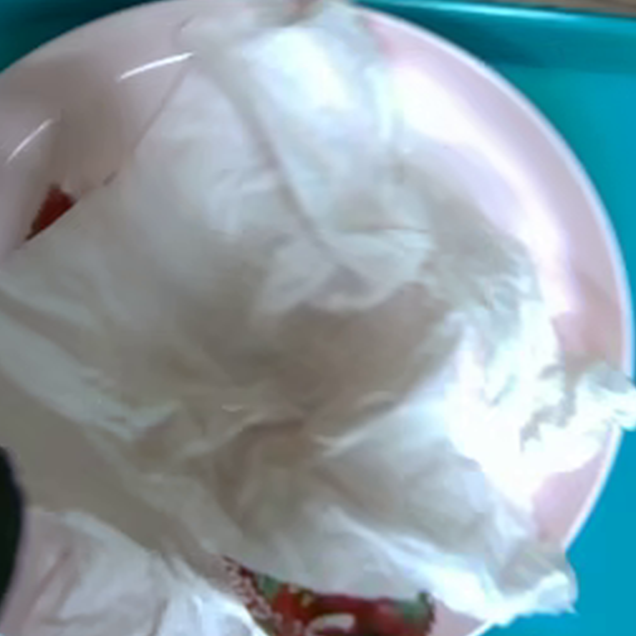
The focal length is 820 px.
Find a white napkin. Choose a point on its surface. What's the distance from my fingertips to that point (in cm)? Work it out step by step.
Where the fingertips would meet: at (401, 492), depth ≈ 9.5 cm
White napkin: at (266, 329), depth ≈ 18.5 cm
Ahead = object depth − fingertip depth = 18.5 − 9.5 = 9.0 cm
Right of the fingertips ≈ -3.1 cm
Down from the fingertips ≈ -0.5 cm
Distance = √(ahead² + right² + down²) = √(9.0² + (-3.1)² + (-0.5)²) = 9.5 cm
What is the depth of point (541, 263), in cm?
20.7
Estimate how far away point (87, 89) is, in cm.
19.0
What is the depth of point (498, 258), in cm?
20.2
